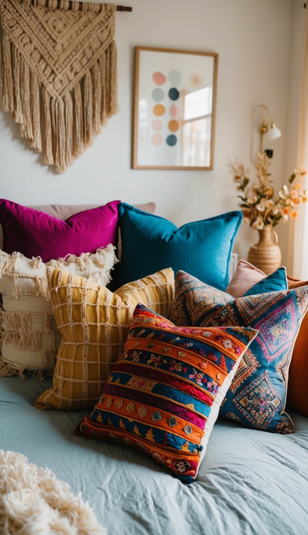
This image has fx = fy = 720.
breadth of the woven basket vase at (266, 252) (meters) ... 0.16
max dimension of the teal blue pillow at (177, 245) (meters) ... 0.44
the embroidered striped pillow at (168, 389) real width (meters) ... 0.43
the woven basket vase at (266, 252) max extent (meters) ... 0.24
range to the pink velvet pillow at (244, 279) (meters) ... 2.73
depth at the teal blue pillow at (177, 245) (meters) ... 2.85
